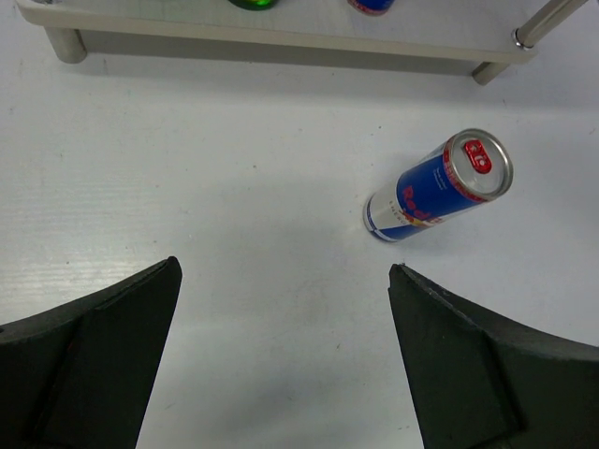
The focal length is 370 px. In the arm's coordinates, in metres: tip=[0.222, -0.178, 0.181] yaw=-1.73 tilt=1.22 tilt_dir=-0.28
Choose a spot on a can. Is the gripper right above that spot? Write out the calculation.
Can: pixel (466, 173)
Going straight down, the gripper lands at: (226, 308)
Error right in the image ≈ 0.133 m
Error up in the image ≈ 0.081 m
Image right, in the arm's axes = (cos(yaw), sin(yaw)) = (cos(-1.73), sin(-1.73)) = (-0.159, -0.987)
Image up, in the arm's axes = (-sin(yaw), cos(yaw)) = (0.987, -0.159)
Move = error right * image right + error up * image up = 0.133 * (-0.159, -0.987) + 0.081 * (0.987, -0.159) = (0.059, -0.144) m
New position = tip + move = (0.222, -0.178) + (0.059, -0.144) = (0.281, -0.322) m
Distance to move = sqrt(0.059^2 + (-0.144)^2) = 0.156 m
Lined up (within 0.02 m)? 0.156 >= 0.02, so no
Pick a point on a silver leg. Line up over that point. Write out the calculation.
Silver leg: pixel (67, 44)
Going straight down, the gripper lands at: (226, 308)
Error right in the image ≈ -0.149 m
Error up in the image ≈ 0.205 m
Image right, in the arm's axes = (cos(yaw), sin(yaw)) = (cos(-1.73), sin(-1.73)) = (-0.159, -0.987)
Image up, in the arm's axes = (-sin(yaw), cos(yaw)) = (0.987, -0.159)
Move = error right * image right + error up * image up = -0.149 * (-0.159, -0.987) + 0.205 * (0.987, -0.159) = (0.226, 0.114) m
New position = tip + move = (0.222, -0.178) + (0.226, 0.114) = (0.448, -0.064) m
Distance to move = sqrt(0.226^2 + 0.114^2) = 0.253 m
Lined up before the move (within 0.02 m)? 0.253 >= 0.02, so no
